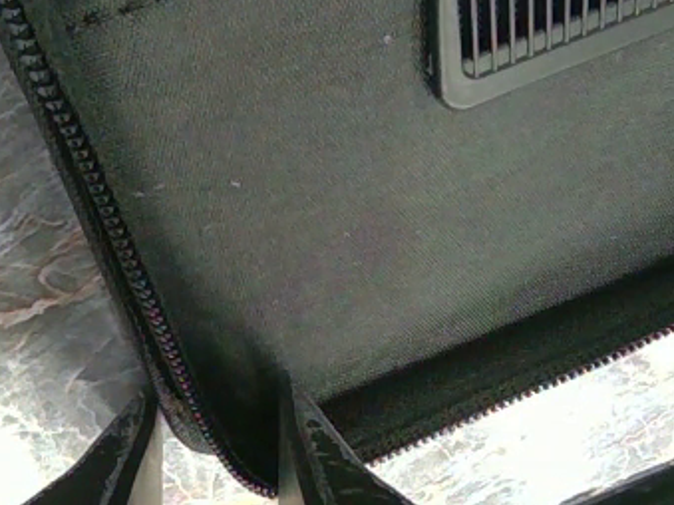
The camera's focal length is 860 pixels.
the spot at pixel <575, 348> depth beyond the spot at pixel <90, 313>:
1.3 in
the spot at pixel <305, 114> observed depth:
4.7 in
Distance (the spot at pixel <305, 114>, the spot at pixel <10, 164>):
1.6 in
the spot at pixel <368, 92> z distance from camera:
4.8 in
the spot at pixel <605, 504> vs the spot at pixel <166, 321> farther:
The spot at pixel <605, 504>
